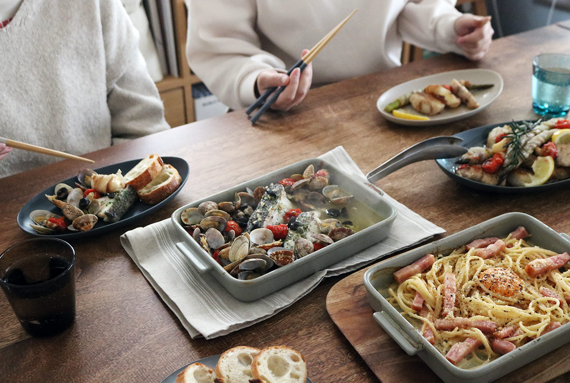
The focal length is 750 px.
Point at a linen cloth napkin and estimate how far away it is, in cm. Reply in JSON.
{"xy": [230, 311], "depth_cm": 83.9}
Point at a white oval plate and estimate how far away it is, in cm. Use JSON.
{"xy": [443, 79], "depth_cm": 130.4}
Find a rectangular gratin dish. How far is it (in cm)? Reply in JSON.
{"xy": [302, 263], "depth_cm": 84.8}
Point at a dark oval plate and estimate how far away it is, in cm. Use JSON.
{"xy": [99, 225], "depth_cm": 96.4}
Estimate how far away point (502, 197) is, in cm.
100.9
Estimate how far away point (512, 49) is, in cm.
145.7
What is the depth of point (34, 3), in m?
1.202
